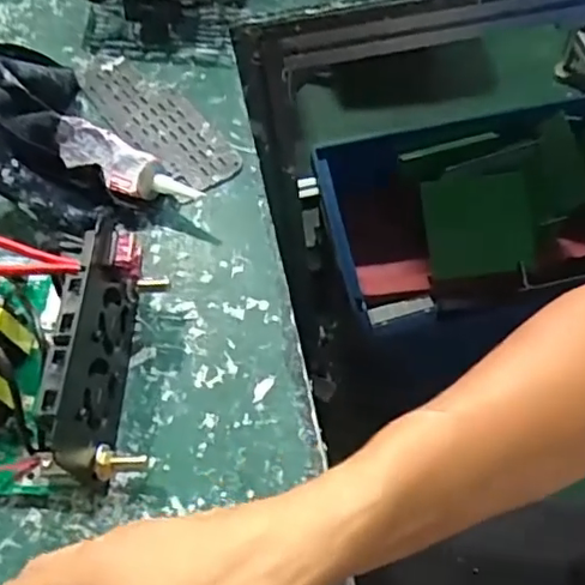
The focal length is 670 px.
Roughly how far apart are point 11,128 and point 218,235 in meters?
0.134

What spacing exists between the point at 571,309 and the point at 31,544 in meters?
0.302

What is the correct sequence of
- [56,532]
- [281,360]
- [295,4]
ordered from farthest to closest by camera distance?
[295,4] → [281,360] → [56,532]

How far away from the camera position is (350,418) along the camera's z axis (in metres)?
1.112

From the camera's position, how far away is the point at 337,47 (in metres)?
0.567

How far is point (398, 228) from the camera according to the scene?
42.83 inches

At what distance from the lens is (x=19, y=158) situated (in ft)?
1.336

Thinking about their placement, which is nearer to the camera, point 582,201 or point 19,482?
point 19,482

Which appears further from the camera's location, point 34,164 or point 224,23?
point 224,23

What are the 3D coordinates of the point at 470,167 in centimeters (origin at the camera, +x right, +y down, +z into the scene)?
(28.3, -19.8, 103.7)

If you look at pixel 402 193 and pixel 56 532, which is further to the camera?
pixel 402 193

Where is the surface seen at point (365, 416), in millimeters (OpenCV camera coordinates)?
(125, 210, 1118)

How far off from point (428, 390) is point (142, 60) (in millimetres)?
841

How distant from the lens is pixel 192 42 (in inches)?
20.36

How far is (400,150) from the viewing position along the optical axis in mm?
1074

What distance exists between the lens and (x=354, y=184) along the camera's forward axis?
3.542ft

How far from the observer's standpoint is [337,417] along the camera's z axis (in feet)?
3.634

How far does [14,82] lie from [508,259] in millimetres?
854

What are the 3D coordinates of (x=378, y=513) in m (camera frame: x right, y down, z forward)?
(0.033, 0.084, 0.251)

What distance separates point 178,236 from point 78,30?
217 mm

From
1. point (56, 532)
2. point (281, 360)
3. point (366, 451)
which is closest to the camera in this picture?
point (366, 451)

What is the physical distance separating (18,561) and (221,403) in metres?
0.124

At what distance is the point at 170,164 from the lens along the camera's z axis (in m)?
0.457
